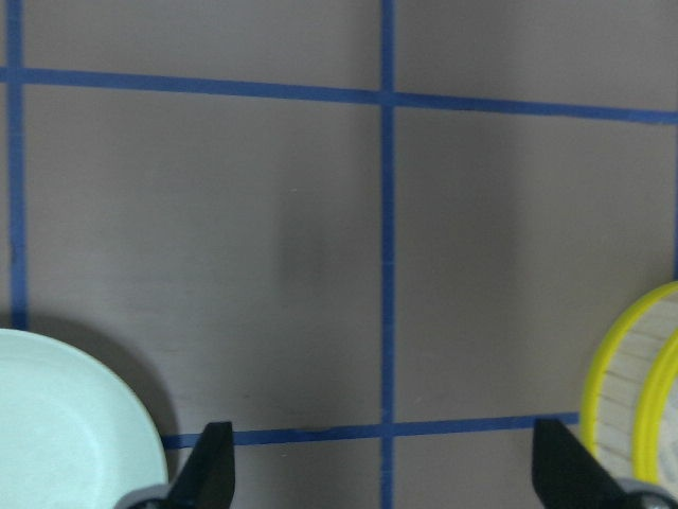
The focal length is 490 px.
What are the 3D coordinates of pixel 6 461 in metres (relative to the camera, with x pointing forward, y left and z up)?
(0.310, 0.215, -0.133)

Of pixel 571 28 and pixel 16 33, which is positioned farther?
pixel 571 28

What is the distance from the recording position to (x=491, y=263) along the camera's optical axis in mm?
366

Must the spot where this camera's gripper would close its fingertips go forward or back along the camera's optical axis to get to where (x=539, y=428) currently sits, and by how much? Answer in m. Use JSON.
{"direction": "back", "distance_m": 0.018}

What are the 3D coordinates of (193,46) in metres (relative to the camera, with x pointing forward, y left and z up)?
(0.324, 0.099, 0.137)

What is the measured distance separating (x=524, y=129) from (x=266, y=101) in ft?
0.627

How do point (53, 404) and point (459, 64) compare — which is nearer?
point (53, 404)

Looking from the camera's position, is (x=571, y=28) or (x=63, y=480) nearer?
(x=63, y=480)

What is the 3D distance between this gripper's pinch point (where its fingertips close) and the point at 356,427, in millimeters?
204

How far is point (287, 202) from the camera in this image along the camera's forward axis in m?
0.338

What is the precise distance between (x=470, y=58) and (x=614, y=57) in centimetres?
11.9

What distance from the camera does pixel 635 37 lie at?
37.9 cm

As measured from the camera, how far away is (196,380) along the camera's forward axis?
33.2cm

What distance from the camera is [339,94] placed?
1.121 ft

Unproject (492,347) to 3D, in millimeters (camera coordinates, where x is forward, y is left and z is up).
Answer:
(368, -112, -70)

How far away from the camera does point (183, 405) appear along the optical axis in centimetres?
33.2

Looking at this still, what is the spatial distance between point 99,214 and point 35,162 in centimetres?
5.0

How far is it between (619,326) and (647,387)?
0.063 metres

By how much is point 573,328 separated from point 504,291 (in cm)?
6.5

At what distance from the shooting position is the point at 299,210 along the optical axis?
34.0 centimetres

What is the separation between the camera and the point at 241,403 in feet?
1.109

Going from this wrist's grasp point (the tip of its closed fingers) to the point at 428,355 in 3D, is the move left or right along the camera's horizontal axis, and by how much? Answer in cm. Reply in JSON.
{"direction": "right", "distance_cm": 5.1}

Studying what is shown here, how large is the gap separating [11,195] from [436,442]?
0.335 meters

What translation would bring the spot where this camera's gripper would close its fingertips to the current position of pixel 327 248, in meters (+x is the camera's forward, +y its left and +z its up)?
(0.184, 0.023, 0.062)

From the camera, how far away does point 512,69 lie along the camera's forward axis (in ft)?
1.191
